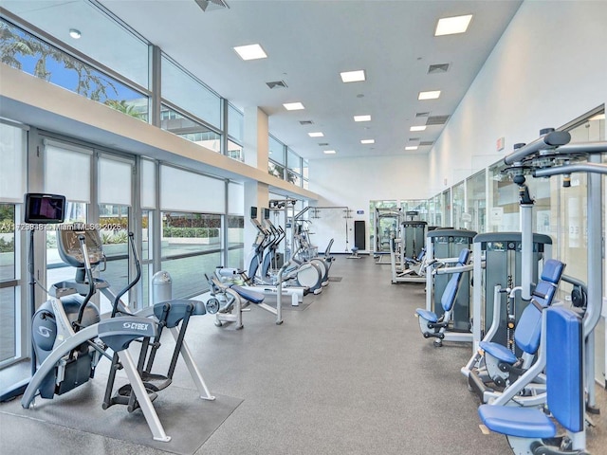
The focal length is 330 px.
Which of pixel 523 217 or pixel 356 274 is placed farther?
pixel 356 274

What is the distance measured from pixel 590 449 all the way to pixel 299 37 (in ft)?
18.2

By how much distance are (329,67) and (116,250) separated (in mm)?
4738

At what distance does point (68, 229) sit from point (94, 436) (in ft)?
5.03

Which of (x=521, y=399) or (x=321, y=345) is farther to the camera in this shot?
(x=321, y=345)

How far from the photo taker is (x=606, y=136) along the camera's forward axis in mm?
2736

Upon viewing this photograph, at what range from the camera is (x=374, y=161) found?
48.8 ft

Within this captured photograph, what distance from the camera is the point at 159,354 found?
362 cm

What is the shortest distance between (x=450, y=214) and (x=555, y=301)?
6.67m

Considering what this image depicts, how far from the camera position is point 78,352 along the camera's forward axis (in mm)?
2740

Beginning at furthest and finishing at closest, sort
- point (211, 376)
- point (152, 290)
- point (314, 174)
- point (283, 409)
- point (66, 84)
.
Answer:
point (314, 174) → point (152, 290) → point (66, 84) → point (211, 376) → point (283, 409)

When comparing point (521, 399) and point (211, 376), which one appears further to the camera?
point (211, 376)

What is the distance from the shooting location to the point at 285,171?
12.6 metres

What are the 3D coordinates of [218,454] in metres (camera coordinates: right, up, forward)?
(-0.51, -1.37, 2.02)

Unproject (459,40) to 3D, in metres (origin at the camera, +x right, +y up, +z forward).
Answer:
(2.48, 2.97, 5.31)

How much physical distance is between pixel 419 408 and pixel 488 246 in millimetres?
1676

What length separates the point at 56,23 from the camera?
12.4ft

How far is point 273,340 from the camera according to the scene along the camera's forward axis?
13.3 ft

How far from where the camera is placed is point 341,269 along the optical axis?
34.3ft

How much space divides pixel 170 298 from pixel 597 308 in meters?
4.82

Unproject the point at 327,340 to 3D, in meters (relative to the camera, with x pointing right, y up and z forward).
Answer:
(0.29, -1.37, 4.05)

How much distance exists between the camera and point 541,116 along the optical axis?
3.89 m

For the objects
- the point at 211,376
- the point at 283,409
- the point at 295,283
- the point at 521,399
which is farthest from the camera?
the point at 295,283
